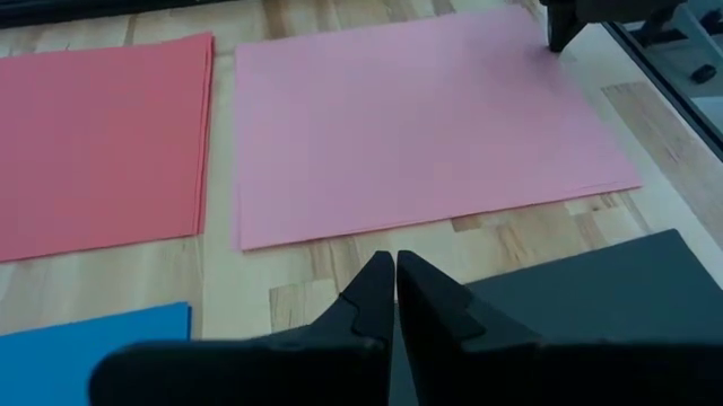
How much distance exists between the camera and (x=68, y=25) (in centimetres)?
39.3

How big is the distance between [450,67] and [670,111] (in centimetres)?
19.8

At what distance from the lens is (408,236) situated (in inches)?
10.43

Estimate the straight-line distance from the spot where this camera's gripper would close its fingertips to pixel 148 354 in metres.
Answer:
0.082

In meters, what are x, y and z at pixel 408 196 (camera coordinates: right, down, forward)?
(0.034, -0.007, 0.281)

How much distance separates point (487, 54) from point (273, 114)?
0.713ft

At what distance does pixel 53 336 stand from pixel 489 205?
30.9cm

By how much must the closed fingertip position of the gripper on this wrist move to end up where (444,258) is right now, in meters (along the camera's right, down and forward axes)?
(0.046, 0.018, 0.146)

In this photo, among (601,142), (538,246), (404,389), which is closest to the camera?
(404,389)

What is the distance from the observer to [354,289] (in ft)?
0.255

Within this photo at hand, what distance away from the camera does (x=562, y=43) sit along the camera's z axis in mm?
334

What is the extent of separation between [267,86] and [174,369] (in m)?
0.341

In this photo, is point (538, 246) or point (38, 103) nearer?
point (538, 246)

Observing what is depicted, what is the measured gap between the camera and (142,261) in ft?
0.845

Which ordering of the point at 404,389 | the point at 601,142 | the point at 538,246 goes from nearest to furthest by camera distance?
the point at 404,389 → the point at 538,246 → the point at 601,142

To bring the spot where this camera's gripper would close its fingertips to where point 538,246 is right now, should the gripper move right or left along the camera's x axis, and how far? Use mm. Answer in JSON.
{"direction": "right", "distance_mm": 114}

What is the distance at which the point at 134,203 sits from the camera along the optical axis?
28.0cm

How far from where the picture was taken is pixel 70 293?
0.809ft

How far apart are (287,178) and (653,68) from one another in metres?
0.361

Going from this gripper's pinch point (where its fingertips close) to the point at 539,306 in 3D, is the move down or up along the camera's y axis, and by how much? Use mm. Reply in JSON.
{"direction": "down", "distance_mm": 47}

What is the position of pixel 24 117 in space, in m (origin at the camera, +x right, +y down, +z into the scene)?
(-0.306, -0.080, 0.326)

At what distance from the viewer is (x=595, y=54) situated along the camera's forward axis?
0.360 metres

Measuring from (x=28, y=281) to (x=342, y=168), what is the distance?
23.5 centimetres

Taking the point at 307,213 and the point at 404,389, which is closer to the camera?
the point at 404,389

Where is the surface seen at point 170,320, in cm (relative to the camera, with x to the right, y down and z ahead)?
(-12.6, 7.5, 23.6)

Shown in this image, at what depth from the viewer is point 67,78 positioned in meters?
0.351

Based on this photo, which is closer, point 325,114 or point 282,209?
point 282,209
